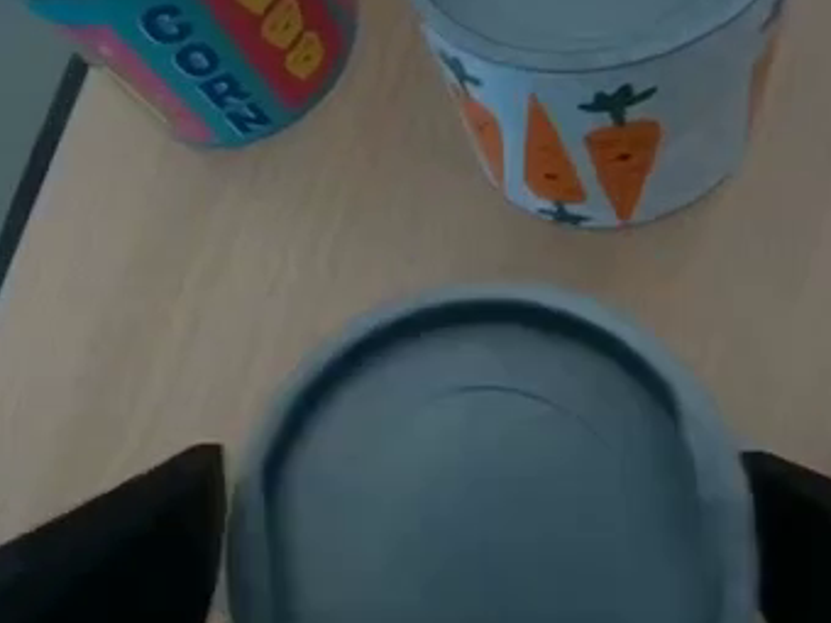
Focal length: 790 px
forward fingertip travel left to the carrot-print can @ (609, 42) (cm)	2.7
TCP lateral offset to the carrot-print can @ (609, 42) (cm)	right by 1.7
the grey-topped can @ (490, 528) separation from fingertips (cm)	1.3
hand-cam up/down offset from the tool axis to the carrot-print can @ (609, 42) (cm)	up by 5.9
